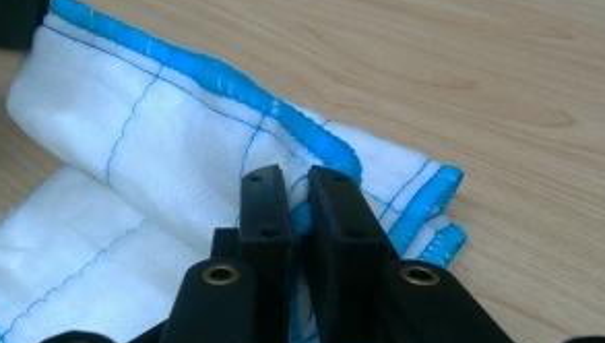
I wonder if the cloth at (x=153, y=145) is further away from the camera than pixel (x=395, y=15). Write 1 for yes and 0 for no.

0

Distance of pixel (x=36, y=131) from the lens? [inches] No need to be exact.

5 in.

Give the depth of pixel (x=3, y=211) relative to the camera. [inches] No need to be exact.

7 in.

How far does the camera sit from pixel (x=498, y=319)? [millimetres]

145 mm.

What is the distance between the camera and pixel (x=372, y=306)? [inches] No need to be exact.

3 in.

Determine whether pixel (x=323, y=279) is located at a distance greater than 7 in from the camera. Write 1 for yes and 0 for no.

0

